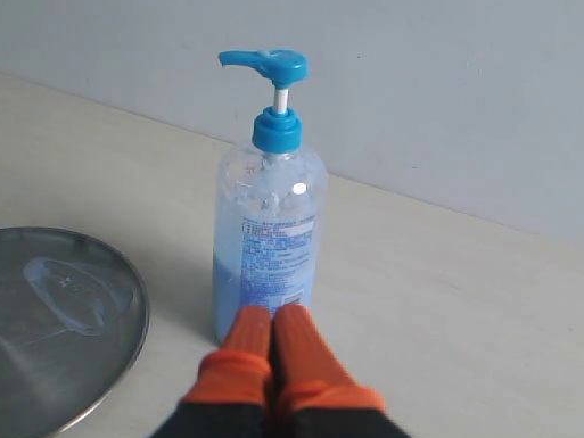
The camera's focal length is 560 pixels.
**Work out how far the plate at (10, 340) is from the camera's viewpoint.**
approx. 48.2 centimeters

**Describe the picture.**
A clear pump bottle with a blue top stands on a pale table by a light wall, with a dark round plate to the left and orange gripper fingers in front.

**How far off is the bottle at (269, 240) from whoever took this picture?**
approx. 41.2 centimeters

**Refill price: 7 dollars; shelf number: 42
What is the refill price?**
The refill price is 7 dollars.

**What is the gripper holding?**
Nothing, it looks empty.

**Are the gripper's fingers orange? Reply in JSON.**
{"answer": "yes"}

